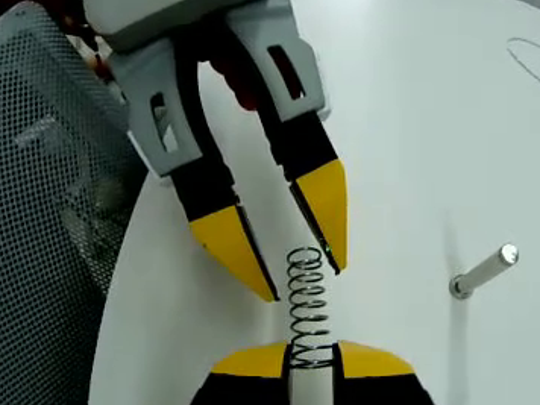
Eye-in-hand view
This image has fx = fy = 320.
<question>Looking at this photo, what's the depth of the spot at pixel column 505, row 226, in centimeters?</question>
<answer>I'd estimate 19 centimeters.</answer>
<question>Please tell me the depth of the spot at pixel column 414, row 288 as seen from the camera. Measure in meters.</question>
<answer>It's roughly 0.18 meters from the lens.</answer>
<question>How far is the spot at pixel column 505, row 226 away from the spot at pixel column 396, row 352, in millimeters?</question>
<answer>About 131 millimeters.</answer>
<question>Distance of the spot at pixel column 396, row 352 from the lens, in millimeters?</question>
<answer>Close to 159 millimeters.</answer>
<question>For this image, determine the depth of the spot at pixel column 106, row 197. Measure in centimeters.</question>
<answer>Its depth is about 22 centimeters.</answer>
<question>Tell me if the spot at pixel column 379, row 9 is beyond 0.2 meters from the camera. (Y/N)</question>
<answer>Y</answer>
